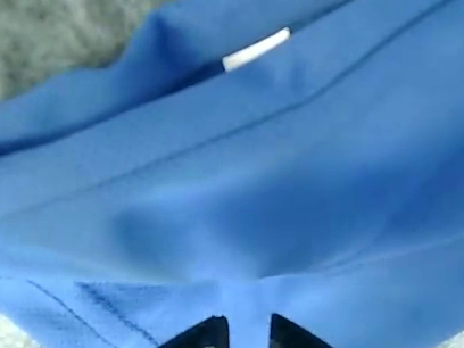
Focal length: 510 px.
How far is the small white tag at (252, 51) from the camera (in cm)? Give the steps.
Actual size ≈ 1.5 cm
Opposite edges: (224, 65), (291, 33)
Apparent size = sqrt((291 - 224)^2 + (65 - 33)^2) = 74 px
Distance = focal length * actual size / apparent size = 510 * 1.5 / 74 = 10.3 cm
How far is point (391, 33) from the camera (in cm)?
11.1
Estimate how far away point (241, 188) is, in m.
0.127
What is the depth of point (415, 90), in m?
0.122
